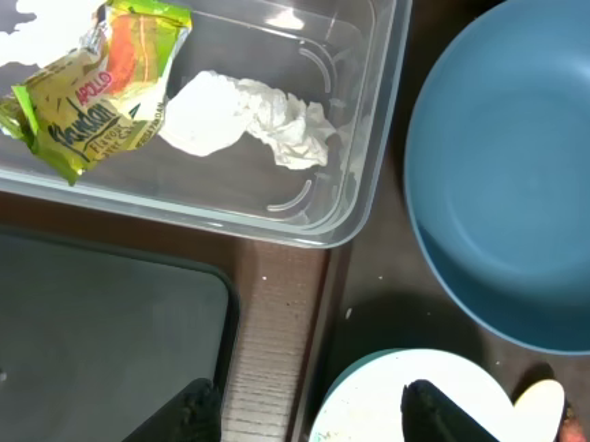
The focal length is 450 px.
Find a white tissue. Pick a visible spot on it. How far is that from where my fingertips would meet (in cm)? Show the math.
Where the fingertips would meet: pixel (304, 403), depth: about 9.5 cm
White tissue: pixel (221, 108), depth: about 24.2 cm
Forward = object depth - fingertip depth = 24.2 - 9.5 = 14.7 cm
Right of the fingertips: about -4.7 cm
Down from the fingertips: about -10.9 cm
Total distance = sqrt(forward^2 + right^2 + down^2) = sqrt(14.7^2 + (-4.7)^2 + (-10.9)^2) = 18.9 cm
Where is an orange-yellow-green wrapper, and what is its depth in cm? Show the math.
Position in the image: (82, 111)
Edges: (72, 51), (148, 139)
Size in pixels = sqrt((148 - 72)^2 + (139 - 51)^2) = 116 px
Real size: about 5.7 cm
Depth = focal length * real size / size in pixels = 450 * 5.7 / 116 = 22.1 cm
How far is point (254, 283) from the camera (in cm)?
27.8
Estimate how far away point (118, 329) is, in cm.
26.9
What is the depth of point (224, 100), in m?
0.241
